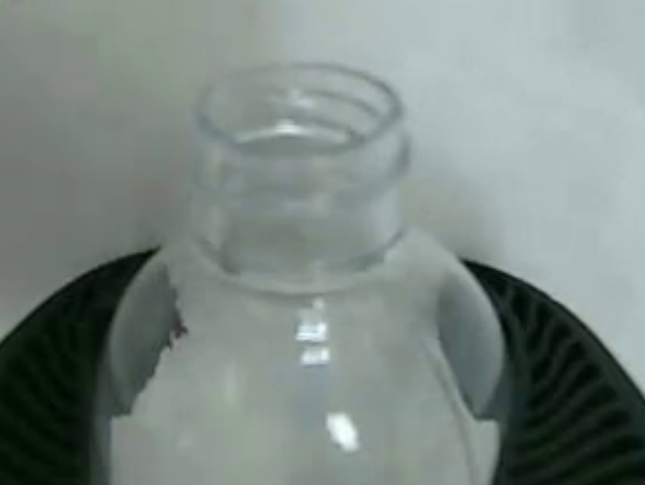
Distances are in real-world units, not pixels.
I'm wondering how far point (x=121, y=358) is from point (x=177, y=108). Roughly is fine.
0.03 meters
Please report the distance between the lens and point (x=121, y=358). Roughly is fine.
0.12 meters
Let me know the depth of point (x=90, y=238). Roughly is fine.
0.13 meters
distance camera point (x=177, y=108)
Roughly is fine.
0.12 meters
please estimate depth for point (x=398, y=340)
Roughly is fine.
0.12 meters
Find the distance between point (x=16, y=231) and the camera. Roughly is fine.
0.13 meters
